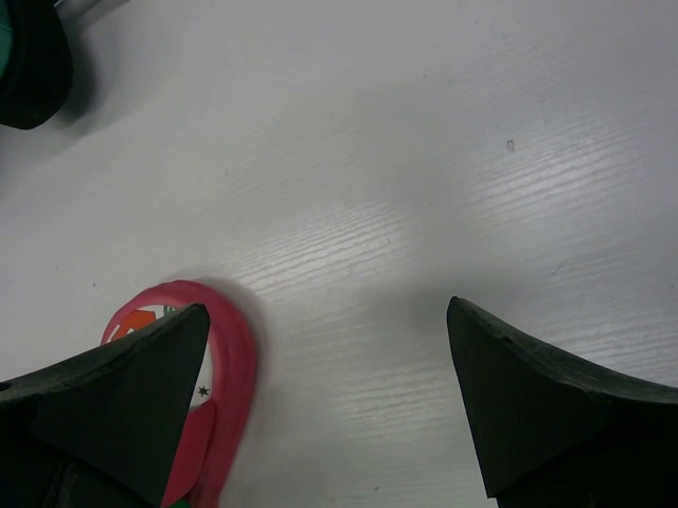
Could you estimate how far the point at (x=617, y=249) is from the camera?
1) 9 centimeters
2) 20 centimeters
2)
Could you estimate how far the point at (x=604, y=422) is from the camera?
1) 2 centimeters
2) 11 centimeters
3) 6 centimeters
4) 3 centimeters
3)
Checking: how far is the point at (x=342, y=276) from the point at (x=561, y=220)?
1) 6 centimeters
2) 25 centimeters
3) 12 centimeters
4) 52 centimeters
3)
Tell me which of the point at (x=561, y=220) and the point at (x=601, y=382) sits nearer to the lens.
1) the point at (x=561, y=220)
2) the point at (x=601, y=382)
2)
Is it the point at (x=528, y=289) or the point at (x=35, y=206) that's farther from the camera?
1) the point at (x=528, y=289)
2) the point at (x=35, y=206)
2)
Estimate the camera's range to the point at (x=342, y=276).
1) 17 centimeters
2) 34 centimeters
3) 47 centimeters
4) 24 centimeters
4)
